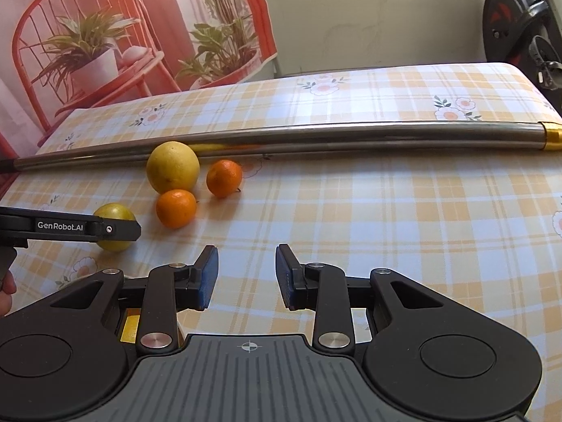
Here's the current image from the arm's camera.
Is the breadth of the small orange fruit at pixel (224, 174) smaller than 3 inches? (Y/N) Y
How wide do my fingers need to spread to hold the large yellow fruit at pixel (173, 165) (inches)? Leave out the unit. 2.1
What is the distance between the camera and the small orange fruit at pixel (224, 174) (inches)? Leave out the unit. 11.0
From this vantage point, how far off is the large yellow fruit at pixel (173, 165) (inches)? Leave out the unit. 11.2
